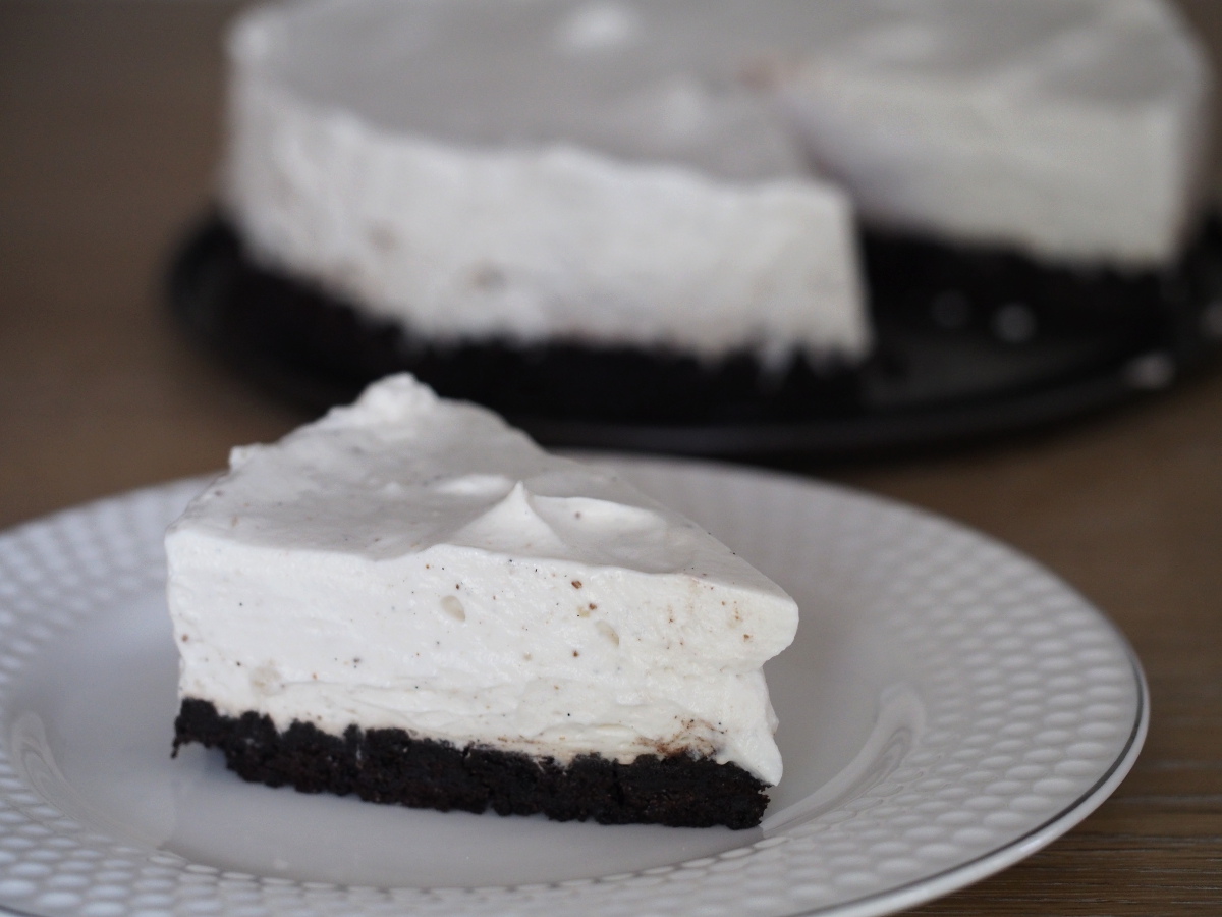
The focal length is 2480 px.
Comparing the surface at <1125, 443> with the surface at <513, 548>, the nearer to the camera is the surface at <513, 548>.
The surface at <513, 548> and the dark chocolate cookie crust at <477, 771> sit about 3.8 cm from each other.
Looking through the camera, the dark chocolate cookie crust at <477, 771> is about 39.6 cm away.
